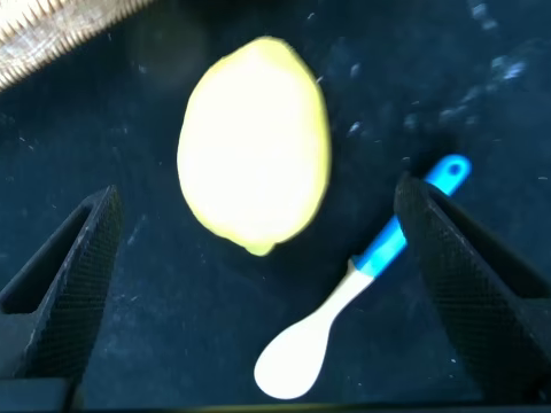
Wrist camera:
Can I get the width of the lemon located at (254, 138)?
Answer: It's about 0.065 meters across.
How far into the scene is the lemon located at (254, 138), counting from the camera?
Answer: Estimated at 0.138 meters.
